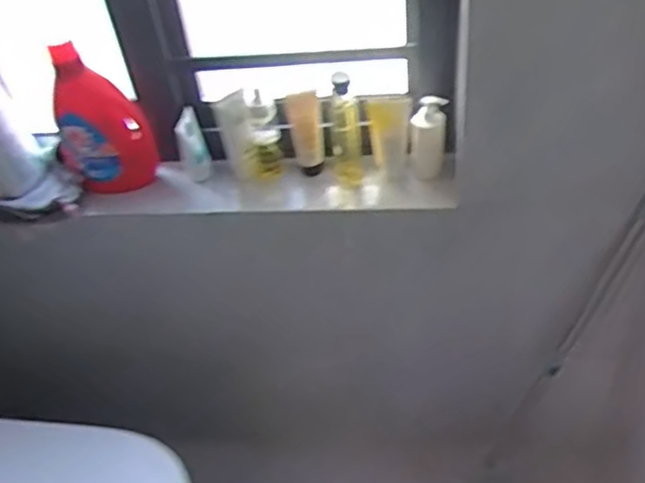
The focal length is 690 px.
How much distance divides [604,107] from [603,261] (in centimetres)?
27.8

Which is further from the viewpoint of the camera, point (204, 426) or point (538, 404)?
point (204, 426)

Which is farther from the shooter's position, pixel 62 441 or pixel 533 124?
pixel 62 441

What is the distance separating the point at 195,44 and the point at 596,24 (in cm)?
71.4

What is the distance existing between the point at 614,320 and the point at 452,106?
548mm

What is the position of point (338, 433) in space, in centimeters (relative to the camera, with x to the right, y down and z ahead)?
(3.8, 45.8, 164.2)

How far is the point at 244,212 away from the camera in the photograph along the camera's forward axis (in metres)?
1.309

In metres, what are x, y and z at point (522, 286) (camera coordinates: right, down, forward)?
(0.401, 0.090, 1.376)

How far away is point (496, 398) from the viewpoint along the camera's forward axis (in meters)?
1.496

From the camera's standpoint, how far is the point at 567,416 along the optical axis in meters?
1.491

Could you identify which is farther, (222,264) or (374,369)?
(374,369)

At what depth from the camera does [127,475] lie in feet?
4.007

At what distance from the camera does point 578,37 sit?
1061 mm

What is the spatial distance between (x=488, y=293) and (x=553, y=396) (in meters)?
0.265

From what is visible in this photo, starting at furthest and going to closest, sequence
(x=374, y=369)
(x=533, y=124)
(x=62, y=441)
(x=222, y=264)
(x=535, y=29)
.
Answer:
(x=374, y=369)
(x=222, y=264)
(x=62, y=441)
(x=533, y=124)
(x=535, y=29)

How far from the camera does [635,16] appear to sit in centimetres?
103.5

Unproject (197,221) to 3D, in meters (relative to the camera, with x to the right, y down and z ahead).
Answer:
(-0.236, -0.039, 1.301)

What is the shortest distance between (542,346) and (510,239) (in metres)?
0.243

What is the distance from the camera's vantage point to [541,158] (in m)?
1.205

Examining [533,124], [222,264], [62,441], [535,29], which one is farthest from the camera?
[222,264]

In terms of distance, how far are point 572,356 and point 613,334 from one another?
0.296ft

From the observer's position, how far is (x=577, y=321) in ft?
4.356

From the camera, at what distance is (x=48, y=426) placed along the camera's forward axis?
4.282 ft
